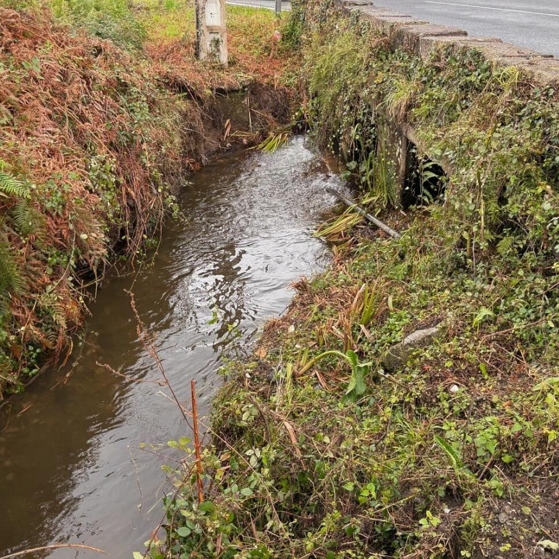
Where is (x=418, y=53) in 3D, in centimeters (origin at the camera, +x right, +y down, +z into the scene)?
(156, -255, 646)

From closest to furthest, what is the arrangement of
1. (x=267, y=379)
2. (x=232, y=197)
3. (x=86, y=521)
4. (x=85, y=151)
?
1. (x=86, y=521)
2. (x=267, y=379)
3. (x=85, y=151)
4. (x=232, y=197)

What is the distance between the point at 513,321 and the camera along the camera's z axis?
3.92 meters

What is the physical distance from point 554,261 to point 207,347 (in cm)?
299

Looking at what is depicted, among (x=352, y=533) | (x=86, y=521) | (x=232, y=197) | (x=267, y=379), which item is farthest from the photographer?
(x=232, y=197)

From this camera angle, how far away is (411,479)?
2.96 metres

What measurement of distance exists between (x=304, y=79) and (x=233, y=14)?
4049 millimetres

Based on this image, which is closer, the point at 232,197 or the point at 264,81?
the point at 232,197

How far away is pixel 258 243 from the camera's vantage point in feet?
23.5

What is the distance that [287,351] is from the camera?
462cm

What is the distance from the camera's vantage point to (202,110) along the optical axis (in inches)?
381

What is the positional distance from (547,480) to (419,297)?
2.04 metres

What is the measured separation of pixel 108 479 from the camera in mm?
3978

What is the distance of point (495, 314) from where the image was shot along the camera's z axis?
4038mm

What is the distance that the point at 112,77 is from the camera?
7.04 m

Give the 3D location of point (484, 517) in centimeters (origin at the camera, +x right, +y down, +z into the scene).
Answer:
(97, 113, 267)

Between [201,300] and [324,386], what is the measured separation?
90.2 inches

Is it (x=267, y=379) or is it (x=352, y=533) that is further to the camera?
(x=267, y=379)

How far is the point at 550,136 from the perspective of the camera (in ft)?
13.7

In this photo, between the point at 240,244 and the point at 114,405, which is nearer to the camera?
the point at 114,405

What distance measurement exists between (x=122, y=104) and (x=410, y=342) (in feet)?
16.2

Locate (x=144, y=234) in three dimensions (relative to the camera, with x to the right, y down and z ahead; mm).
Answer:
(-1595, -531, 6689)

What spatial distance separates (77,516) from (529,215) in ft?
12.4
